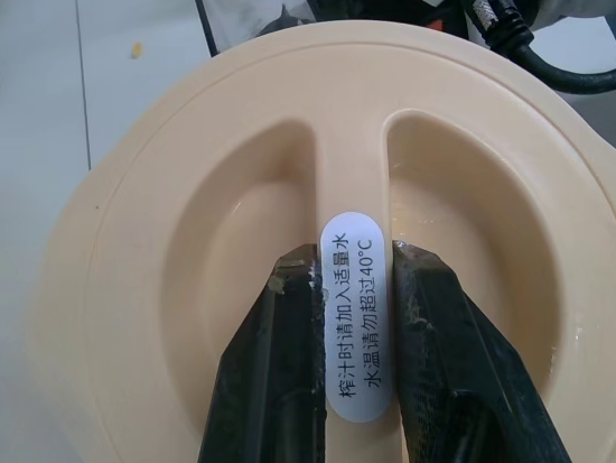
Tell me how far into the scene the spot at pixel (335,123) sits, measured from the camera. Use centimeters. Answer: It's about 10.5 cm away.
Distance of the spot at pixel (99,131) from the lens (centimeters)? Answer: 32.4 cm, roughly.
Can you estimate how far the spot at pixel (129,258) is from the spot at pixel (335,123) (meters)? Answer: They're about 0.058 m apart.
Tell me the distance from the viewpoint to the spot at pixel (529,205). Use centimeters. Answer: 9.9 cm from the camera.
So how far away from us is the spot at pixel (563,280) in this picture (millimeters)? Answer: I'd say 93 mm.
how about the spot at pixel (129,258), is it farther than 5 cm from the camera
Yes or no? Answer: yes
